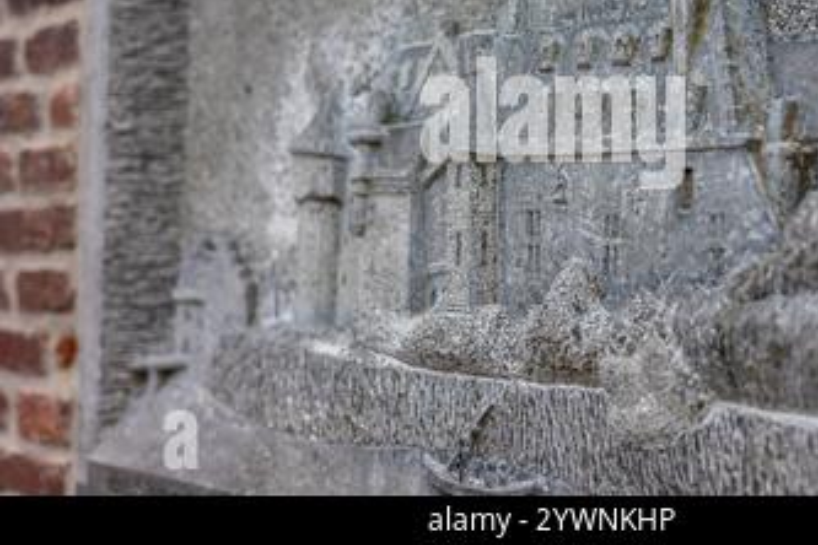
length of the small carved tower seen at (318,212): 0.6 ft.
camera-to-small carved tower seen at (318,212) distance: 5.0 ft.
